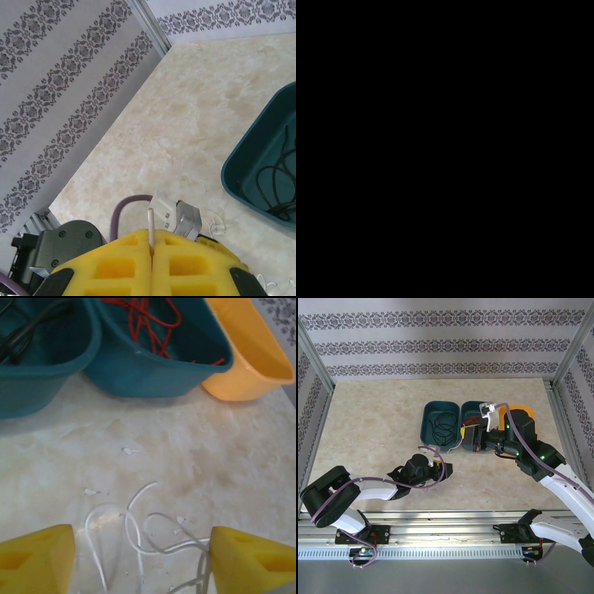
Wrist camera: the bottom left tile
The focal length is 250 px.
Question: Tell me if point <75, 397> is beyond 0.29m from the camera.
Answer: No

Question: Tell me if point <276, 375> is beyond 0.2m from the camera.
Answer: Yes

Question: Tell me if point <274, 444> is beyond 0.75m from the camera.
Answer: No

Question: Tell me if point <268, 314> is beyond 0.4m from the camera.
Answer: Yes

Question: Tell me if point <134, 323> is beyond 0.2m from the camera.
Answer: Yes

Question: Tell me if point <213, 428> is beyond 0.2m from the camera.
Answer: Yes

